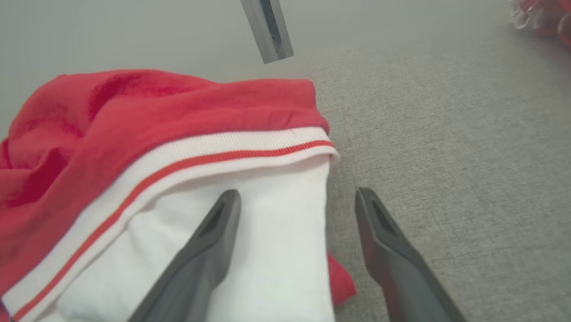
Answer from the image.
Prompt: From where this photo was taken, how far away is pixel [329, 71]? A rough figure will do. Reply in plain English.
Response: It's roughly 11 inches from the lens.

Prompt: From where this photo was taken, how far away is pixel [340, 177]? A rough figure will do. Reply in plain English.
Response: It's roughly 6 inches from the lens.

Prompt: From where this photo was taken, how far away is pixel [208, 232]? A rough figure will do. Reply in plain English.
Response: It's roughly 3 inches from the lens.

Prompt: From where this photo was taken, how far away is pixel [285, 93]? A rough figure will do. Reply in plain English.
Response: It's roughly 5 inches from the lens.

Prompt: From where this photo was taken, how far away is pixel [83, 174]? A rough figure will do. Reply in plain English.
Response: It's roughly 4 inches from the lens.

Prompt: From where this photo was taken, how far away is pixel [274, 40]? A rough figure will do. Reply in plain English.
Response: It's roughly 24 inches from the lens.

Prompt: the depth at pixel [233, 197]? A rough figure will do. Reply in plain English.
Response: That's 4 inches.

